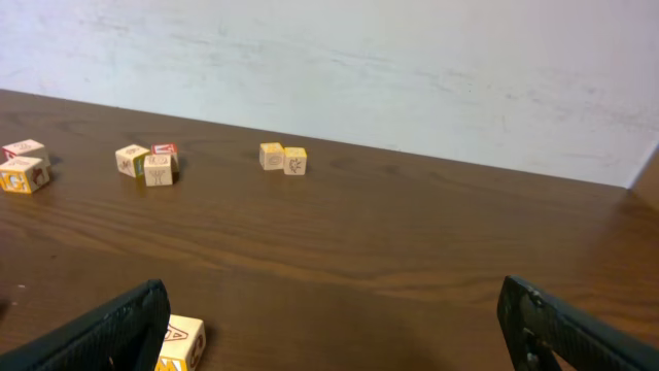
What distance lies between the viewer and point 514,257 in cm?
39.7

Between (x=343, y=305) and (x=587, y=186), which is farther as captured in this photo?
(x=587, y=186)

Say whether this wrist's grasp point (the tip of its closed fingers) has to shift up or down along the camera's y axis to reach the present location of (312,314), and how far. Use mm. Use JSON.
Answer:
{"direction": "down", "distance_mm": 78}

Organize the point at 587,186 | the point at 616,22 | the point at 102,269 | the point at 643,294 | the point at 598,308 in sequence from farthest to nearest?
the point at 587,186 → the point at 616,22 → the point at 643,294 → the point at 598,308 → the point at 102,269

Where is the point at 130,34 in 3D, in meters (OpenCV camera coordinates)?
(-0.323, -0.246, 0.544)

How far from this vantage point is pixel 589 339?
6.3 centimetres

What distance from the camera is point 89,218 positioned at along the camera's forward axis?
1.142 feet

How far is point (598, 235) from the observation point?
467 mm

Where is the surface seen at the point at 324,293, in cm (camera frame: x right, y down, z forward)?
(-0.2, 10.1, 31.0)

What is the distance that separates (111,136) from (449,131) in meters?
0.549

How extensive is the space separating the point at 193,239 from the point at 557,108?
59.4cm

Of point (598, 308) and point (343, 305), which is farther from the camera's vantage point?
point (598, 308)

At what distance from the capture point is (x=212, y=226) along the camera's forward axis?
0.367 metres

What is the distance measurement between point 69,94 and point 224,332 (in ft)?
1.950

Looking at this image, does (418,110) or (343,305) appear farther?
(418,110)

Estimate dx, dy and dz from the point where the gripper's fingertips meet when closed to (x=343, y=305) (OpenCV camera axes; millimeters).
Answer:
(15, 75, 207)

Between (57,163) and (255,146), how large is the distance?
0.264 m

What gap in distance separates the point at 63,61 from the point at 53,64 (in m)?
0.022

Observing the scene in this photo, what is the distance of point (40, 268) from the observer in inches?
11.31

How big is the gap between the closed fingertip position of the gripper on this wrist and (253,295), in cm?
22.1

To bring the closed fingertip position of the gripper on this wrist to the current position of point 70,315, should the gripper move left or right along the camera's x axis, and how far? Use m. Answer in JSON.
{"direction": "left", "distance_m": 0.197}

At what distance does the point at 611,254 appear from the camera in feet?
1.415

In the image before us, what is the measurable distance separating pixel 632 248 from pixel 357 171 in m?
0.391

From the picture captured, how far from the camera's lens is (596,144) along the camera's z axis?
582 mm

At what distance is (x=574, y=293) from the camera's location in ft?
1.175

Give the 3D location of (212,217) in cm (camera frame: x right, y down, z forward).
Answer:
(-12.9, 3.8, 37.9)

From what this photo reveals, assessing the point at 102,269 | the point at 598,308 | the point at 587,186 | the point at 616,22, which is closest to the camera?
the point at 102,269
